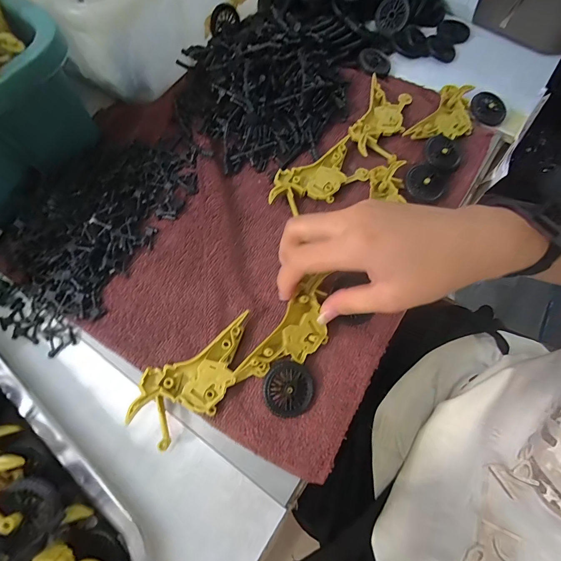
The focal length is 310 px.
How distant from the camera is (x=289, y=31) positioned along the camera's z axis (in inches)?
12.40

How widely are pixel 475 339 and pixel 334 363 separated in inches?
8.99

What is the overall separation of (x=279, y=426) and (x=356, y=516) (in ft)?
0.60

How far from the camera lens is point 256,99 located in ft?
1.04

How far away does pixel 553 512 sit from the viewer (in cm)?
18.6

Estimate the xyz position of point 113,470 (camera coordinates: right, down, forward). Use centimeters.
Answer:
(-11.5, 13.1, 21.7)

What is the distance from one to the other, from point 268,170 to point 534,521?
0.32 meters

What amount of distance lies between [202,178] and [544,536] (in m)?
0.34

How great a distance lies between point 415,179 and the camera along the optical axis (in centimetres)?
29.1

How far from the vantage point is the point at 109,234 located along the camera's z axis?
0.875 ft

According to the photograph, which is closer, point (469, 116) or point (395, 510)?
point (395, 510)

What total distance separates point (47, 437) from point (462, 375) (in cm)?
37.6

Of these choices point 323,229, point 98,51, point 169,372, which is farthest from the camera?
point 98,51

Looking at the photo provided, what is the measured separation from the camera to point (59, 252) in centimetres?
25.2

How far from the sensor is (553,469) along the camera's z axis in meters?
0.20

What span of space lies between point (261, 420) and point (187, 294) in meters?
0.11

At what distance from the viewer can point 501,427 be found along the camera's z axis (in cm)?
26.0

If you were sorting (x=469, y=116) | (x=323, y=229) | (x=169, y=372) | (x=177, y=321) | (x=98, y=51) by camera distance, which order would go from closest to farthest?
1. (x=323, y=229)
2. (x=169, y=372)
3. (x=177, y=321)
4. (x=98, y=51)
5. (x=469, y=116)

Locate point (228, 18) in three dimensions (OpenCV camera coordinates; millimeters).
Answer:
(-57, -288, 345)

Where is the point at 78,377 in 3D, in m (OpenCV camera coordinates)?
(-0.154, 0.074, 0.240)

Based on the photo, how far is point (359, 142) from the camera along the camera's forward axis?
307 mm

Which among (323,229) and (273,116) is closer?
(323,229)

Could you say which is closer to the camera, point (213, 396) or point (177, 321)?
point (213, 396)
